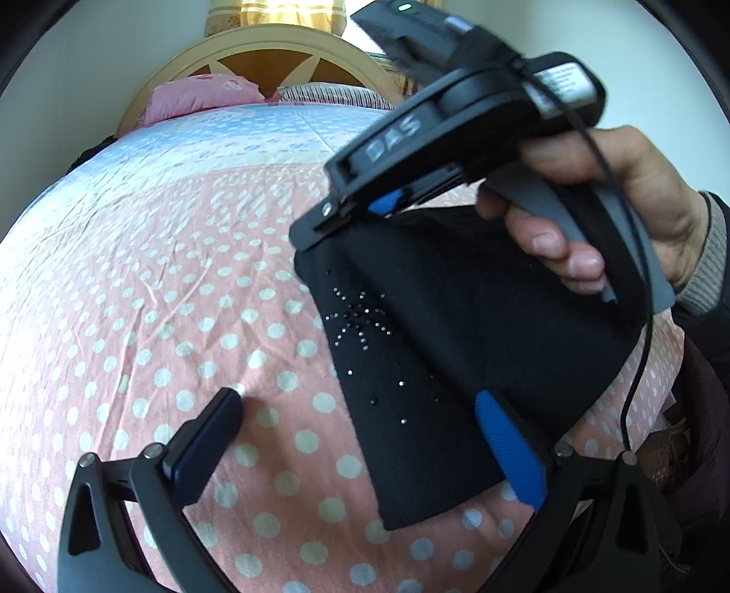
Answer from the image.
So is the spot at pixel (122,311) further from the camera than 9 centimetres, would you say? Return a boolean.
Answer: True
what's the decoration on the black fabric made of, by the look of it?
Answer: small shiny rhinestone-like studs
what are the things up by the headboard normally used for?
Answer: resting your head while sleeping
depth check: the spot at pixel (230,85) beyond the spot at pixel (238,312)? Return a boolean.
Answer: True
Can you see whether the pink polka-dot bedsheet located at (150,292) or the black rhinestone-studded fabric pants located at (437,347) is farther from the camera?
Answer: In this photo, of the pink polka-dot bedsheet located at (150,292) and the black rhinestone-studded fabric pants located at (437,347), the more distant one is the pink polka-dot bedsheet.
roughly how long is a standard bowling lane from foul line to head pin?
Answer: It's 60 feet, or about 18.3 metres.
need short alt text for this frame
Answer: Handheld gripper holding black studded fabric over a bed
